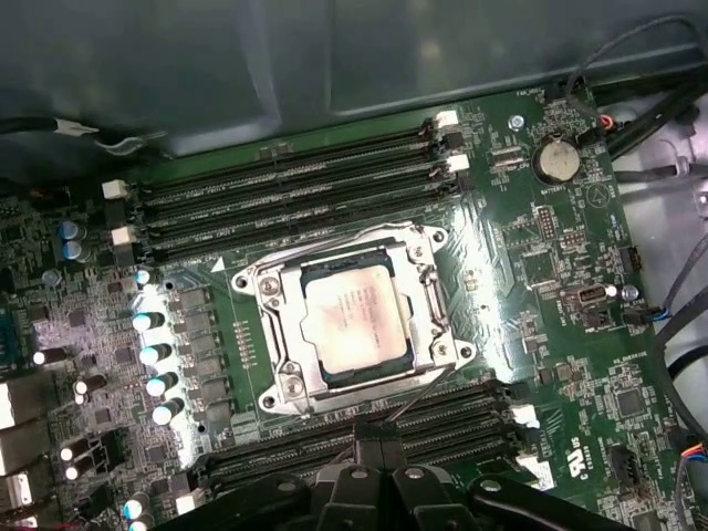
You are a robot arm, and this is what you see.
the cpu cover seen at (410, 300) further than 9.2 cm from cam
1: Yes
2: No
1
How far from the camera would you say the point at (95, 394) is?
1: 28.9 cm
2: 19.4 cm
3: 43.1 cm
2
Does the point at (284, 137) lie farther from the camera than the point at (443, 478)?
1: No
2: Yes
2
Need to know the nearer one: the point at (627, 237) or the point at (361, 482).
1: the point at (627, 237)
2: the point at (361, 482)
2
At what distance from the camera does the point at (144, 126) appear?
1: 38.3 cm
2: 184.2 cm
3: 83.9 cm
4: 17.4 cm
4
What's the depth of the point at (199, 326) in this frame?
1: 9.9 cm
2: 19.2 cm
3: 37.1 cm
2
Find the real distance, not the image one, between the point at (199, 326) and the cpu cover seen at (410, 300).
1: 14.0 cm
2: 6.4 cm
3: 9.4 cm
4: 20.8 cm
3
